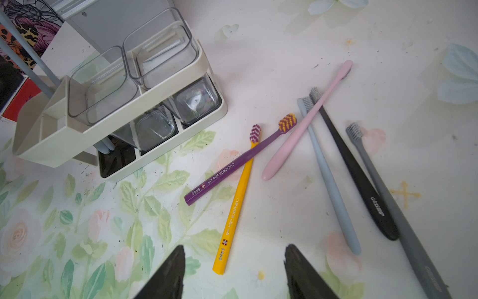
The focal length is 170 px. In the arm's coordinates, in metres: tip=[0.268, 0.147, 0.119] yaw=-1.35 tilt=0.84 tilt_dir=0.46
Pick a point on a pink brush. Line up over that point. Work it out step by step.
Pink brush: pixel (297, 132)
Spot straight below the gripper: (260, 235)
Gap right in the image ≈ 0.055 m
Gap up in the image ≈ 0.118 m
Image right, in the arm's axes = (cos(yaw), sin(yaw)) = (cos(-1.35), sin(-1.35)) = (0.219, -0.976)
Image up, in the arm's axes = (-sin(yaw), cos(yaw)) = (0.976, 0.219)
Move = gap right × image right + gap up × image up = 0.055 × (0.219, -0.976) + 0.118 × (0.976, 0.219) = (0.127, -0.028) m
New position = tip + move = (0.268, 0.147) + (0.127, -0.028) = (0.395, 0.119) m
Distance to move = √(0.127² + (-0.028)²) = 0.130 m
Lined up to begin with (within 0.02 m)? 0.130 ≥ 0.02, so no
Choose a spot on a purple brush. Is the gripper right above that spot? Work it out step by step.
Purple brush: pixel (232, 165)
Spot straight below the gripper: (260, 235)
Gap right in the image ≈ -0.032 m
Gap up in the image ≈ 0.080 m
Image right, in the arm's axes = (cos(yaw), sin(yaw)) = (cos(-1.35), sin(-1.35)) = (0.219, -0.976)
Image up, in the arm's axes = (-sin(yaw), cos(yaw)) = (0.976, 0.219)
Move = gap right × image right + gap up × image up = -0.032 × (0.219, -0.976) + 0.080 × (0.976, 0.219) = (0.071, 0.049) m
New position = tip + move = (0.268, 0.147) + (0.071, 0.049) = (0.339, 0.196) m
Distance to move = √(0.071² + 0.049²) = 0.086 m
Lined up (within 0.02 m)? 0.086 ≥ 0.02, so no
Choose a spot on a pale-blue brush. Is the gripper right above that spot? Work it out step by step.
Pale-blue brush: pixel (330, 181)
Spot straight below the gripper: (260, 235)
Gap right in the image ≈ 0.085 m
Gap up in the image ≈ 0.058 m
Image right, in the arm's axes = (cos(yaw), sin(yaw)) = (cos(-1.35), sin(-1.35)) = (0.219, -0.976)
Image up, in the arm's axes = (-sin(yaw), cos(yaw)) = (0.976, 0.219)
Move = gap right × image right + gap up × image up = 0.085 × (0.219, -0.976) + 0.058 × (0.976, 0.219) = (0.075, -0.070) m
New position = tip + move = (0.268, 0.147) + (0.075, -0.070) = (0.343, 0.077) m
Distance to move = √(0.075² + (-0.070)²) = 0.103 m
Lined up (within 0.02 m)? 0.103 ≥ 0.02, so no
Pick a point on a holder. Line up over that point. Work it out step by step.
Holder: pixel (64, 141)
Spot straight below the gripper: (260, 235)
Gap right in the image ≈ -0.194 m
Gap up in the image ≈ 0.090 m
Image right, in the arm's axes = (cos(yaw), sin(yaw)) = (cos(-1.35), sin(-1.35)) = (0.219, -0.976)
Image up, in the arm's axes = (-sin(yaw), cos(yaw)) = (0.976, 0.219)
Move = gap right × image right + gap up × image up = -0.194 × (0.219, -0.976) + 0.090 × (0.976, 0.219) = (0.045, 0.209) m
New position = tip + move = (0.268, 0.147) + (0.045, 0.209) = (0.313, 0.356) m
Distance to move = √(0.045² + 0.209²) = 0.214 m
Lined up to begin with (within 0.02 m)? 0.214 ≥ 0.02, so no
